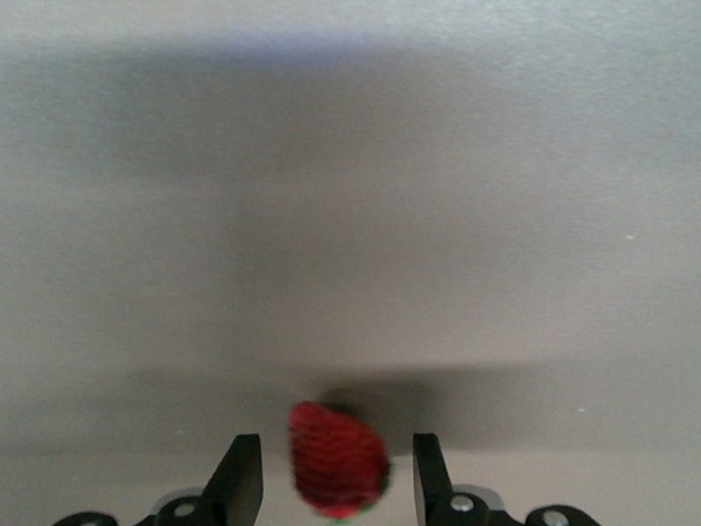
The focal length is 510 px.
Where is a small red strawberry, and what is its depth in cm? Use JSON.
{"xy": [338, 456], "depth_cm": 15.1}
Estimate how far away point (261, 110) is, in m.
0.13
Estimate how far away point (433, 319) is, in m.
0.15
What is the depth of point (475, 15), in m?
0.12
